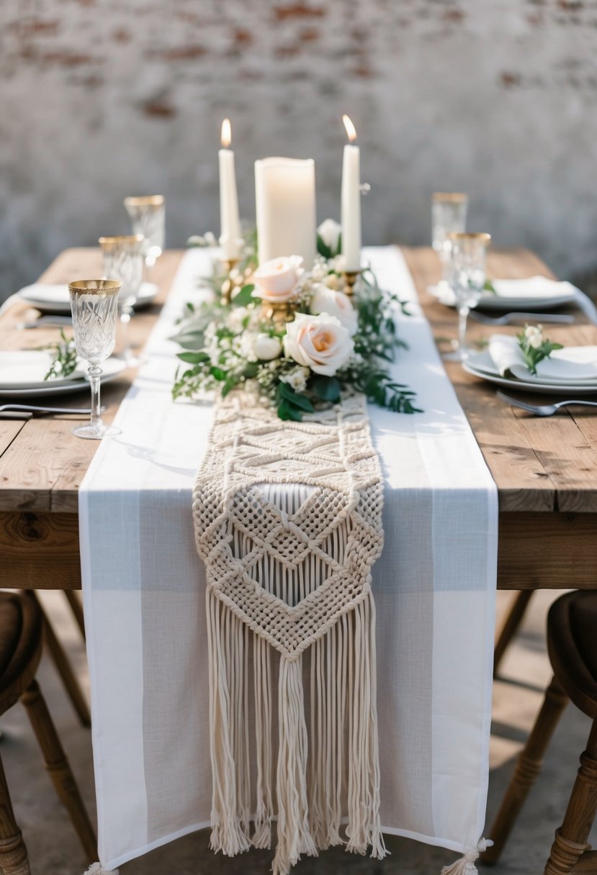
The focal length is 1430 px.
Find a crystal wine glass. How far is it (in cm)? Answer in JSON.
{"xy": [94, 340], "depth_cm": 197.6}
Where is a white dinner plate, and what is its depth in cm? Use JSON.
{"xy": [511, 301], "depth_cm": 275.0}
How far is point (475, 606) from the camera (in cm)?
184.1
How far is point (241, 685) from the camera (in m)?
1.863
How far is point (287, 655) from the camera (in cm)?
183.9
